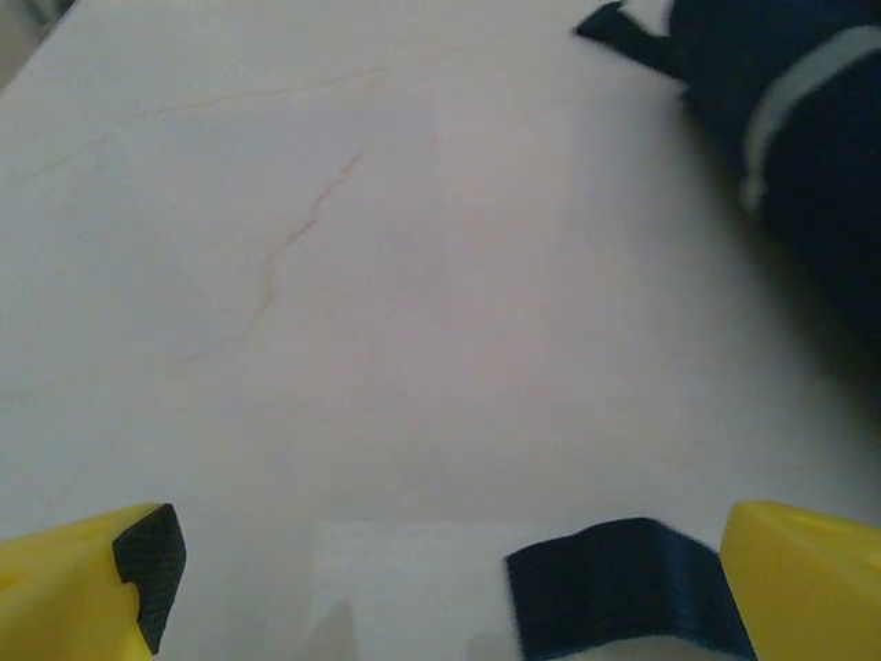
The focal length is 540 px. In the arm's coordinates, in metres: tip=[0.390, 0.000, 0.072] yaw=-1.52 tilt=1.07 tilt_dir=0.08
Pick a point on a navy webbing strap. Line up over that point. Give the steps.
Navy webbing strap: pixel (622, 579)
Where the gripper would land: (462, 589)
Offset right in the picture ≈ 0.036 m
Offset up in the picture ≈ -0.002 m
Picture right, in the arm's axes = (cos(yaw), sin(yaw)) = (cos(-1.52), sin(-1.52)) = (0.051, -0.999)
Picture up, in the arm's axes = (-sin(yaw), cos(yaw)) = (0.999, 0.051)
Move = offset right × picture right + offset up × picture up = 0.036 × (0.051, -0.999) + (-0.002) × (0.999, 0.051) = (0.000, -0.036) m
Goal = tip + move = (0.390, 0.000) + (0.000, -0.036) = (0.390, -0.036) m
Distance to move = √(0.000² + (-0.036)²) = 0.036 m
Lined up already (within 0.02 m)? 0.036 ≥ 0.02, so no
